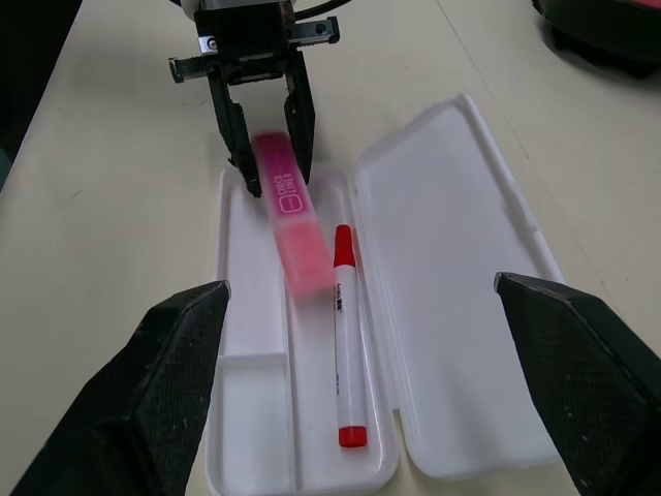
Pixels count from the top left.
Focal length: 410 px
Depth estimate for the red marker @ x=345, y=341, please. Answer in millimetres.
About 219 millimeters from the camera.

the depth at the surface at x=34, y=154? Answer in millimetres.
Around 278 millimeters.

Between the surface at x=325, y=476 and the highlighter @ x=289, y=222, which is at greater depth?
The highlighter @ x=289, y=222 is further.

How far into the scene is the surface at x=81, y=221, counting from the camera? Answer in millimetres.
About 250 millimeters from the camera.

